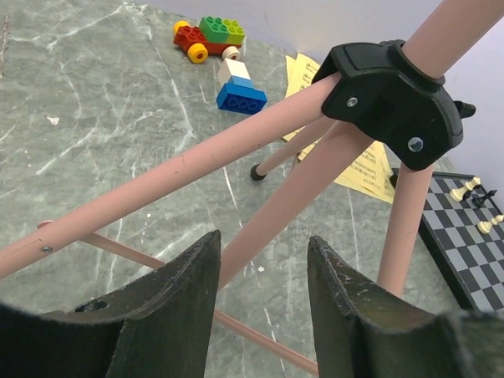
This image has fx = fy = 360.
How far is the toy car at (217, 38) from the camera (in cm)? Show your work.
Physical size ≈ 10.7 cm
Endpoints: (174, 42), (244, 36)
Size in the image = √((244 - 174)² + (42 - 36)²) = 70 px
Depth = focal length × physical size / size in the image = 360 × 10.7 / 70 = 55.0 cm
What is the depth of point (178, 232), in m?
0.360
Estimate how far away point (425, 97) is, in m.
0.135
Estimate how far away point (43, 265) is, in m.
0.282
